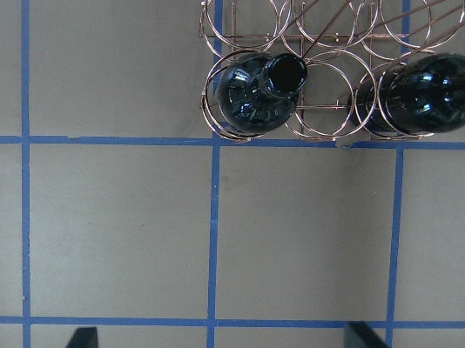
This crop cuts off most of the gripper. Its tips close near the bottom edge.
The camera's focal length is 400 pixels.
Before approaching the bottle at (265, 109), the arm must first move 51 mm to the right and 105 mm up.
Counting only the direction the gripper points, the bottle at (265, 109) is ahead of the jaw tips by 185 mm.
